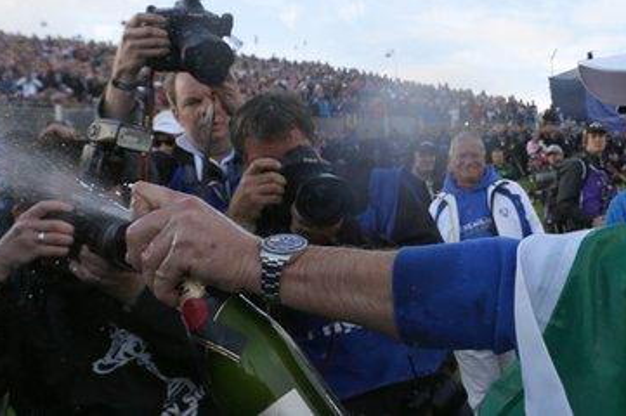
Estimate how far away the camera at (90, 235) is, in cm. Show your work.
Edge pixels: (46, 216), (126, 244)
Actual span: about 20.7 cm
Apparent span = sqrt((126 - 46)^2 + (244 - 216)^2) = 85 px
Focal length: about 840 px
Depth = focal length * actual span / apparent span = 840 * 20.7 / 85 = 204.6 cm
